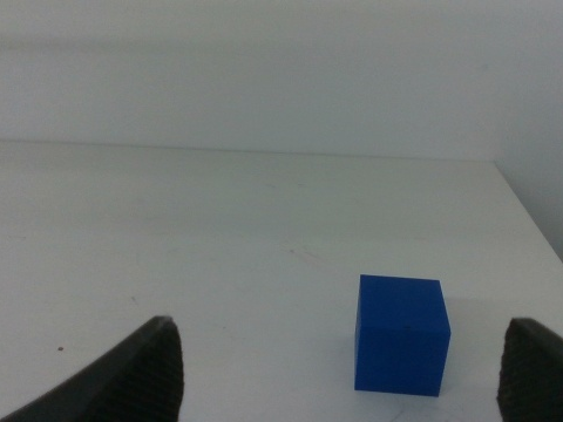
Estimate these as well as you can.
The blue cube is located 17.6 cm from the end effector's fingertips.
